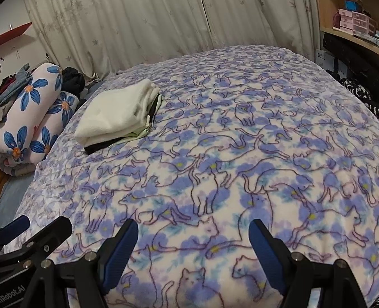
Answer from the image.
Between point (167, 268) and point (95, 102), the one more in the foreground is point (167, 268).
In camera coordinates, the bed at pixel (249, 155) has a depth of 0.363 m.
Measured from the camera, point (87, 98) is 1.106 m away.
